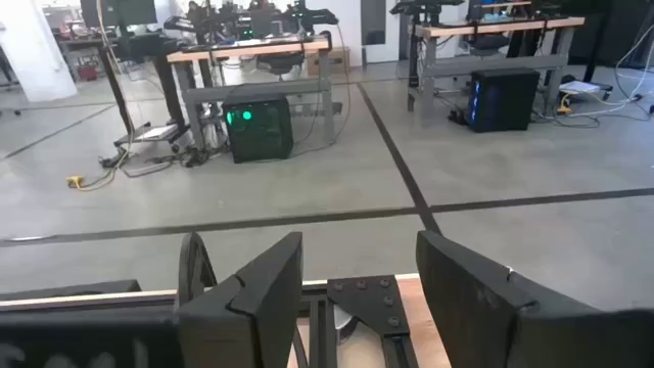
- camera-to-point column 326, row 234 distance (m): 1.8
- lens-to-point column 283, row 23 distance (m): 2.8
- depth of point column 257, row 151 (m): 2.6
